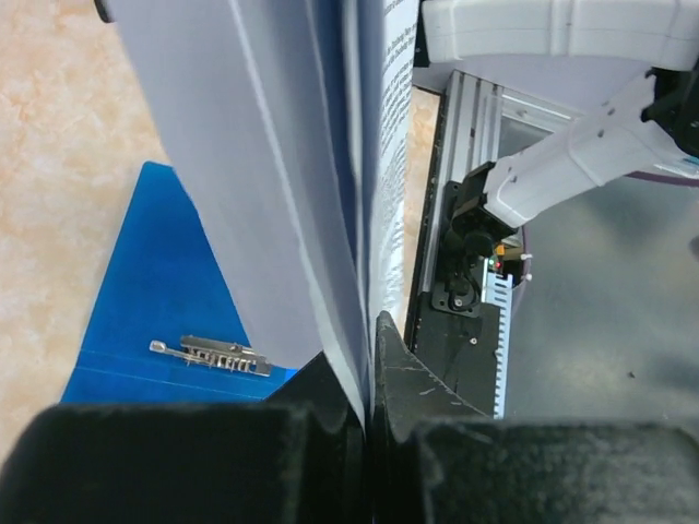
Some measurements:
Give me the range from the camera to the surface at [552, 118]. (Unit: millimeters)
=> 781 mm
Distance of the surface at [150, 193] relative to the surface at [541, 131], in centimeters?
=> 61.0 cm
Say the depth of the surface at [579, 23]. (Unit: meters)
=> 0.303 m
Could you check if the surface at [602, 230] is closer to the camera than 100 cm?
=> yes
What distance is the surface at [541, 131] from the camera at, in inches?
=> 30.5 in
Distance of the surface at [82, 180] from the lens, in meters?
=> 0.587 m
